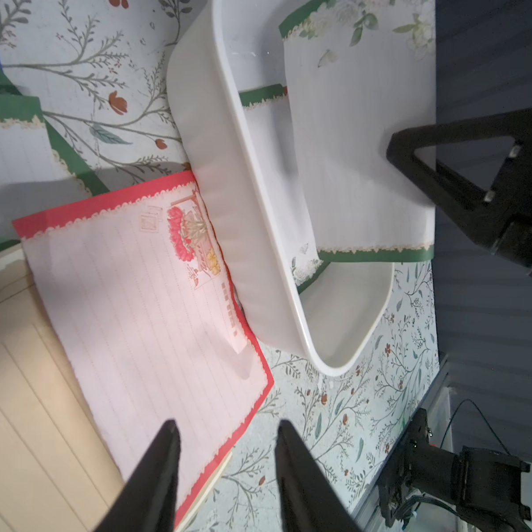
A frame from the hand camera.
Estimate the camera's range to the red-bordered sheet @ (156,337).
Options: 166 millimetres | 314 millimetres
166 millimetres
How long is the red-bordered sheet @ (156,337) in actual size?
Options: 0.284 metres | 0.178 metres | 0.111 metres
0.178 metres
